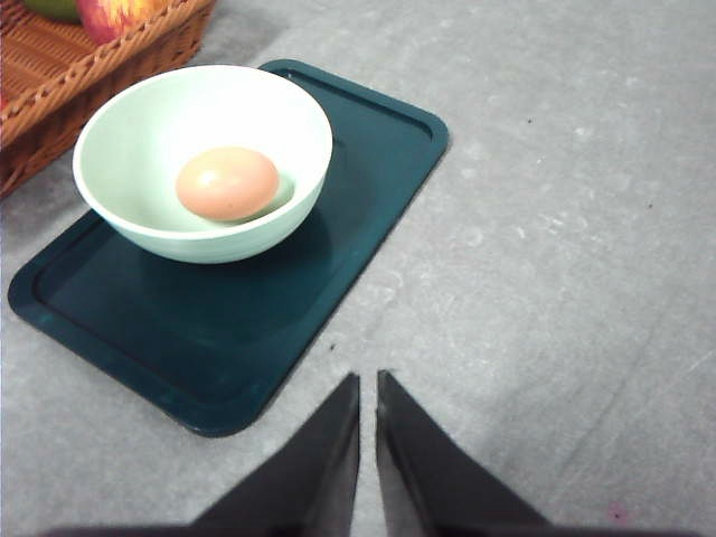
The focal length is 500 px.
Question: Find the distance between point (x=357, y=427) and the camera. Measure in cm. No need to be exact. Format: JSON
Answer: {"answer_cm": 10}

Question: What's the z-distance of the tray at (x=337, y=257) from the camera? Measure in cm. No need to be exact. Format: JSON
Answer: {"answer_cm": 31}

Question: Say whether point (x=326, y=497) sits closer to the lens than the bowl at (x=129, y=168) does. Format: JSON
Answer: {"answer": true}

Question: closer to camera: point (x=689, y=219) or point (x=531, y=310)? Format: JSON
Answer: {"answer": "point (x=531, y=310)"}

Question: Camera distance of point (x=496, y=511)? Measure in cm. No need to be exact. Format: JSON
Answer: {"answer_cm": 7}

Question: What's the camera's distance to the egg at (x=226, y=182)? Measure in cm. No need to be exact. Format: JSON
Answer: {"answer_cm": 28}

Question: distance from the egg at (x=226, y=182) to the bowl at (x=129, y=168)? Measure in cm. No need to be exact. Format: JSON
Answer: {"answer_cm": 6}

